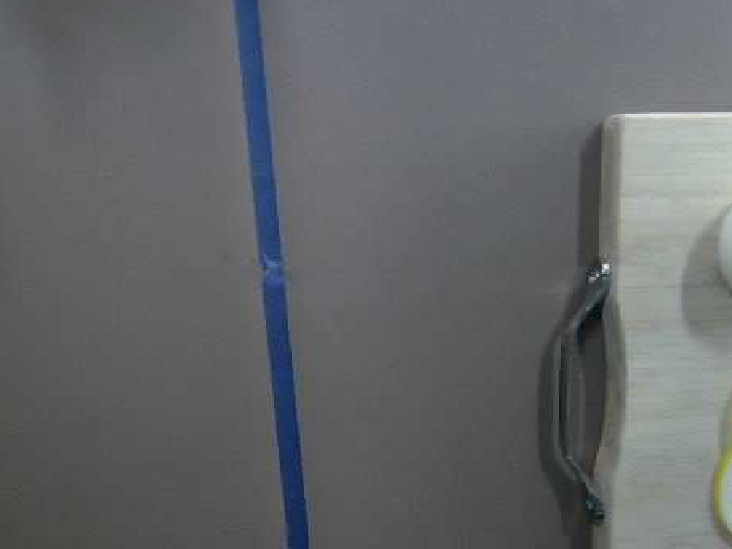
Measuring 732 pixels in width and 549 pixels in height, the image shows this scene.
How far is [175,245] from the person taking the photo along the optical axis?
12.45 inches

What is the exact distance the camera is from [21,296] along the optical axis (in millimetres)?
311

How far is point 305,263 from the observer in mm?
324

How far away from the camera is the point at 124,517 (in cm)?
32.7

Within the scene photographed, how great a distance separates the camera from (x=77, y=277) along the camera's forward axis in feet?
1.03

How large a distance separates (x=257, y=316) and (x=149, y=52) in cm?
12.1

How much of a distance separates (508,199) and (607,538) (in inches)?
6.22

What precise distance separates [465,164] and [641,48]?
0.09m

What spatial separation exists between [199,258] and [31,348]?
8.2cm

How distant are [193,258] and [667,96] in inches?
8.62

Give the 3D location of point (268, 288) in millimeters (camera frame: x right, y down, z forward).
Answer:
(-43, 6, 323)

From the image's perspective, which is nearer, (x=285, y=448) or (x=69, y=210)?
(x=69, y=210)

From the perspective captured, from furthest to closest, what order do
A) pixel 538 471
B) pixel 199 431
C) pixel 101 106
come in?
pixel 538 471 > pixel 199 431 > pixel 101 106

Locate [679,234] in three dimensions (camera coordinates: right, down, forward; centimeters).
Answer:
(13.4, -1.7, 32.7)

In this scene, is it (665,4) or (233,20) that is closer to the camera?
(233,20)

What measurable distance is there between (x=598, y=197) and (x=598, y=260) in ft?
0.09

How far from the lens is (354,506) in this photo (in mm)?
339

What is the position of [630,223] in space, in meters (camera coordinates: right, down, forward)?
(0.112, -0.022, 0.325)

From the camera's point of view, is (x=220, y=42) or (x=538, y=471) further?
(x=538, y=471)

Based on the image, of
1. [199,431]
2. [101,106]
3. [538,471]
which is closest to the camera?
[101,106]

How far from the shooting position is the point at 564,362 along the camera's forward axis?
1.103 ft

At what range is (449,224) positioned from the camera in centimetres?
33.0

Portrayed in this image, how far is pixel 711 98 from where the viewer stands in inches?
13.31
